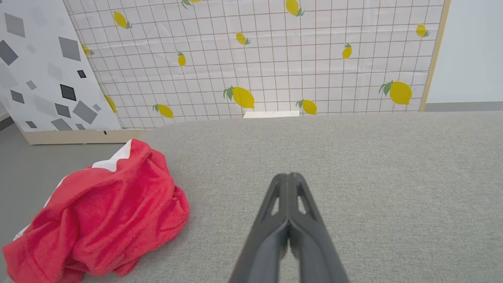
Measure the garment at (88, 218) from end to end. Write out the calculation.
True size: about 11.5 cm
Edge pixels: (65, 177), (120, 275)
Size in pixels = sqrt((120 - 65)^2 + (275 - 177)^2) = 112 px
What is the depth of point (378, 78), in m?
0.90
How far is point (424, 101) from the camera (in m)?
0.93
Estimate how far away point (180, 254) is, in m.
0.26
